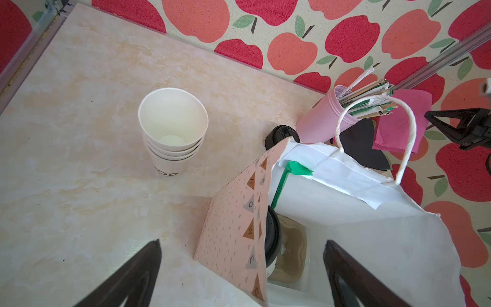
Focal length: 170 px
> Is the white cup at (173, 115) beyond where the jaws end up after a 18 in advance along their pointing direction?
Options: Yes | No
No
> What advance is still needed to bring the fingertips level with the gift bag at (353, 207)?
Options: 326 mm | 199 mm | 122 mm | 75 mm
122 mm
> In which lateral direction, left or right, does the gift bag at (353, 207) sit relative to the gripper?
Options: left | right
right
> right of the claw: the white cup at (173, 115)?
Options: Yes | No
No
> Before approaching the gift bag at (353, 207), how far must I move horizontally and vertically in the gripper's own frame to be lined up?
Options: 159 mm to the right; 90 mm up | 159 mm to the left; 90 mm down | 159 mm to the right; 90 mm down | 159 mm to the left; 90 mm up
159 mm to the right; 90 mm down
